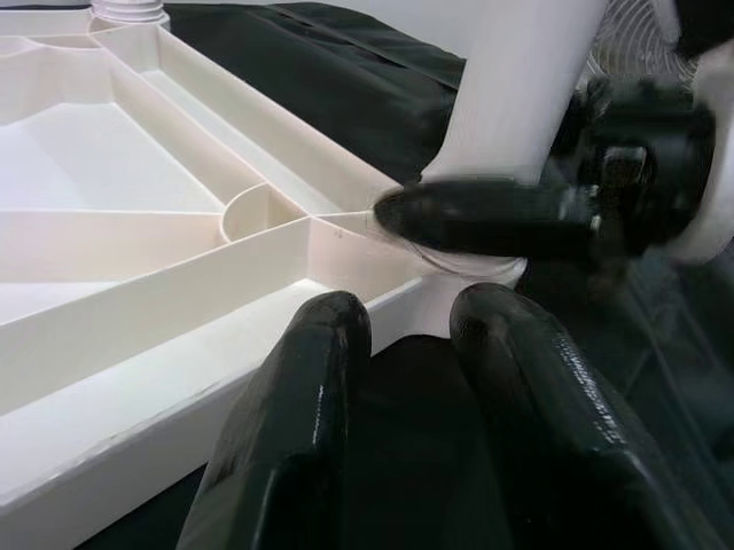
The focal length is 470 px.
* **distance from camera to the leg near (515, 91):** 5.7 inches.
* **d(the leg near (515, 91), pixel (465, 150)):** 1.0 inches.
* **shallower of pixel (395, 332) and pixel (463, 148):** Pixel (463, 148).
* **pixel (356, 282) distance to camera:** 7.8 inches.
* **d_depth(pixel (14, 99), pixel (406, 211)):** 5.5 inches.
